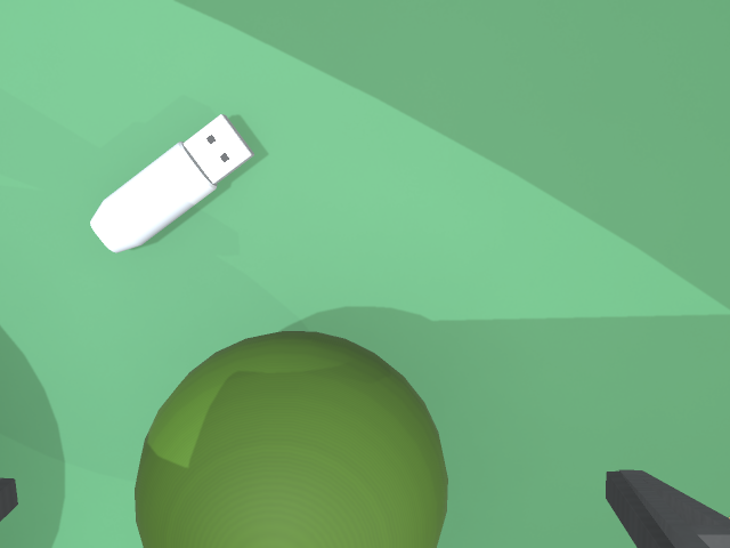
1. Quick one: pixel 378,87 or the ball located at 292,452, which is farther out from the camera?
pixel 378,87
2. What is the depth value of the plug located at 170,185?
16.7 centimetres
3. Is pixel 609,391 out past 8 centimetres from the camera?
yes
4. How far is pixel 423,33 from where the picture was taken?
16.9 centimetres
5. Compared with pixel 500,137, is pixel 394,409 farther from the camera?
no
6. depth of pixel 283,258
17.9 centimetres
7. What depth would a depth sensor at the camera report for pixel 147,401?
18.6 centimetres
